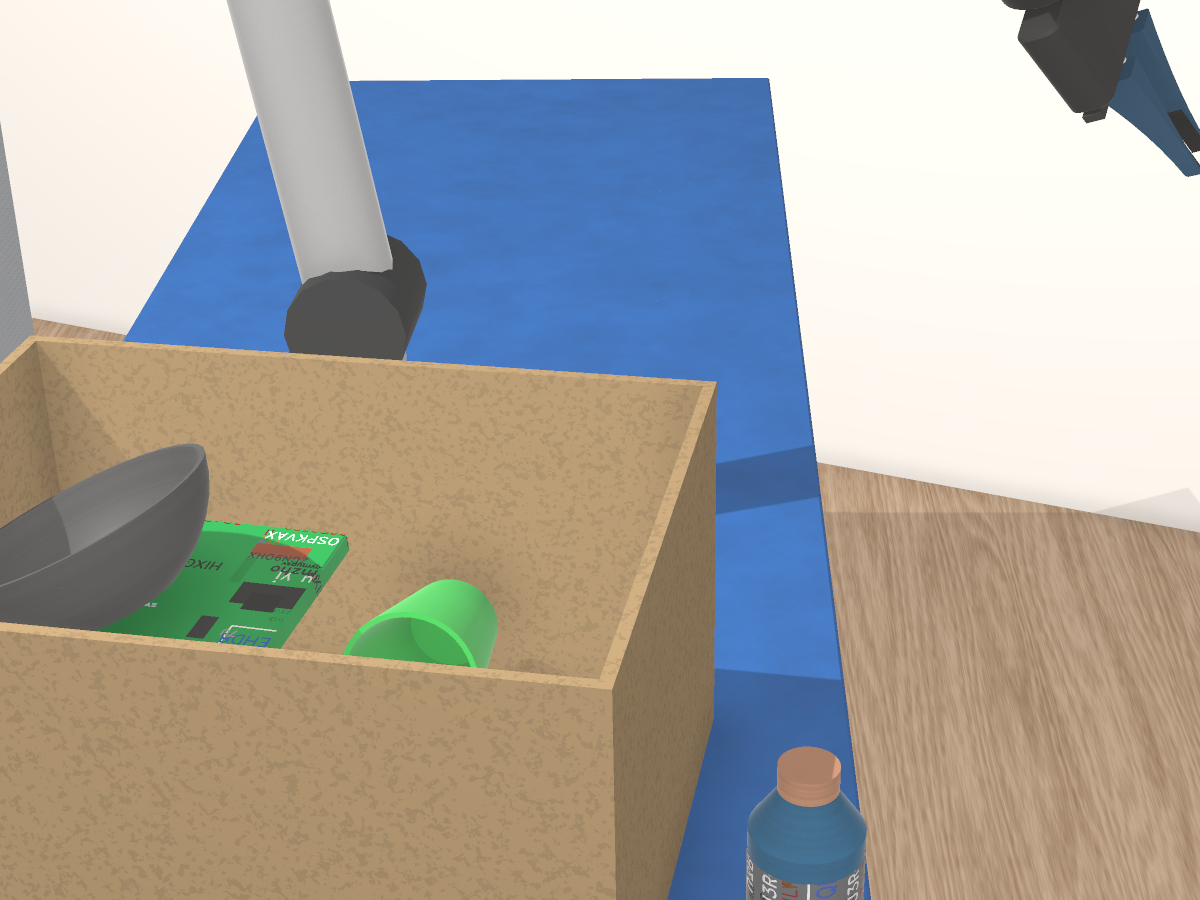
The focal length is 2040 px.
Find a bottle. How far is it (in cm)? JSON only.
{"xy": [806, 834], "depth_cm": 95.6}
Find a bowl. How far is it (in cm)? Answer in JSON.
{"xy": [114, 559], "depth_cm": 99.6}
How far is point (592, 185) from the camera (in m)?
2.021
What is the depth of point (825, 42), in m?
3.175
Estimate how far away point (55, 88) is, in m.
3.849
